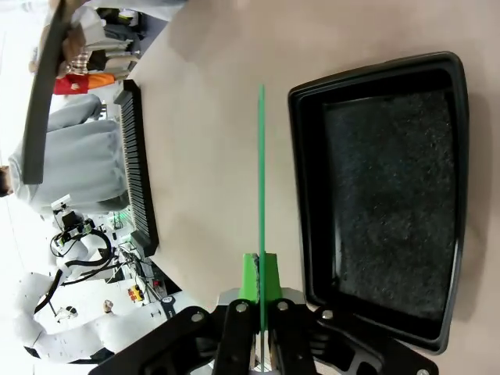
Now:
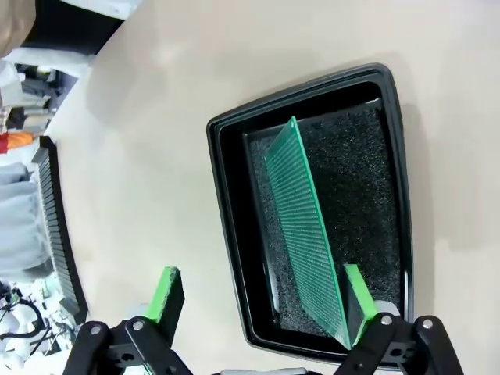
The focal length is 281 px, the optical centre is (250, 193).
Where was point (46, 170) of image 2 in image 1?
[129, 111]
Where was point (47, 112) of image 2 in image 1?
[129, 54]
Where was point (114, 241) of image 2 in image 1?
[192, 183]
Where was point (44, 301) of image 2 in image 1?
[114, 232]
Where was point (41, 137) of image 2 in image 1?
[125, 81]
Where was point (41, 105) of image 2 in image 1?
[123, 47]
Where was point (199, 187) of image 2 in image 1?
[278, 143]
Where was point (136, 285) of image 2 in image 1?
[208, 226]
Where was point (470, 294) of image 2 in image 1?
out of view
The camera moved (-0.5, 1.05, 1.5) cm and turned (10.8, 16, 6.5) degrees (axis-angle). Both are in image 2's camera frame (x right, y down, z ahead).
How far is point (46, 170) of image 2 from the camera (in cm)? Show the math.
Same point in image 1: (129, 111)
Lens distortion: too large to triangulate
Depth ≈ 58.8 cm
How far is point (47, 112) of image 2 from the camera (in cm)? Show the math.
Same point in image 1: (129, 54)
Lens distortion: too large to triangulate
Depth ≈ 326.7 cm
